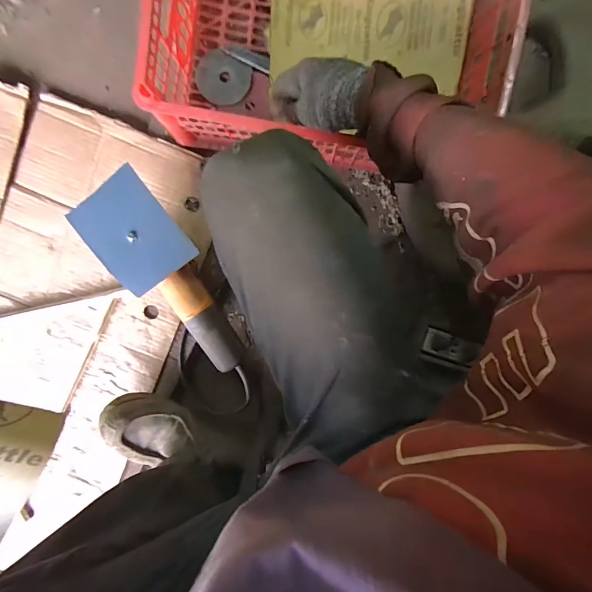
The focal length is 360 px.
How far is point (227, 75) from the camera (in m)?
0.541
